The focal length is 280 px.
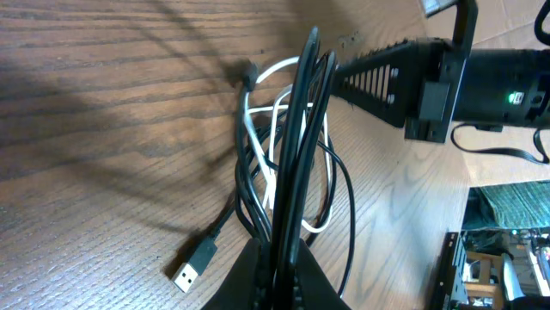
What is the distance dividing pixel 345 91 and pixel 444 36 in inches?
28.05

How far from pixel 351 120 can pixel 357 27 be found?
0.569ft

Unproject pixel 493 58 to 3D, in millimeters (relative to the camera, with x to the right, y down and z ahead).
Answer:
(151, -67, 193)

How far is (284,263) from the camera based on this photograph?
0.251ft

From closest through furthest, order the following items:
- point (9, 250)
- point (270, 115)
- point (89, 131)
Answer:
point (9, 250) → point (89, 131) → point (270, 115)

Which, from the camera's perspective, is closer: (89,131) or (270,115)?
(89,131)

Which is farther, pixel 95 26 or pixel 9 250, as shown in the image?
pixel 95 26

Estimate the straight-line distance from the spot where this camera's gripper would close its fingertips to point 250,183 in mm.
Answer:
102

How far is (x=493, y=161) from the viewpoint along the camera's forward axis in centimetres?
81.9

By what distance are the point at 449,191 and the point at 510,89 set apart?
1.839ft

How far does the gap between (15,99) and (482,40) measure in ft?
2.927

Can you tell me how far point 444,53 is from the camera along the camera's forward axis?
18.1 cm

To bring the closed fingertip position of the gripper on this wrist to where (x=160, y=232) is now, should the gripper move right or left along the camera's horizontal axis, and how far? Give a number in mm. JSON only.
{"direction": "left", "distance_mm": 69}

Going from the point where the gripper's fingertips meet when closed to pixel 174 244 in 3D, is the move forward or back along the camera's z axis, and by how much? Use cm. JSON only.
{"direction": "forward", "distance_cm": 7.7}

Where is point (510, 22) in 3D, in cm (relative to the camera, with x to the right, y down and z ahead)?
(55.5, -31.4, 65.7)

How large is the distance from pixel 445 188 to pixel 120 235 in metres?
0.698

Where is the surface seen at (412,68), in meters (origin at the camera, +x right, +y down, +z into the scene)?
(0.099, -0.064, 0.204)

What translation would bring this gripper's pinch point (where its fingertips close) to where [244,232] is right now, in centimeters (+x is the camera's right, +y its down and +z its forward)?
(-2.4, 2.4, 11.7)

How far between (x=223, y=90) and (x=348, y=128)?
7.61 inches

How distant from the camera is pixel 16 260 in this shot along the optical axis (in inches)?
4.76

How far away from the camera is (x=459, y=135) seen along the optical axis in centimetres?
78.2

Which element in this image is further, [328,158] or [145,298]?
[328,158]

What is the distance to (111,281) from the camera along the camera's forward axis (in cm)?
14.4

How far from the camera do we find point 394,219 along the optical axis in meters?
0.411

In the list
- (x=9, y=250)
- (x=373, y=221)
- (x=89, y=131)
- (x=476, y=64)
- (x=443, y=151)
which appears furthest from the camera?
(x=443, y=151)

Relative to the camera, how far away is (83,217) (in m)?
0.141

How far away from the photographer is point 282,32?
0.961ft
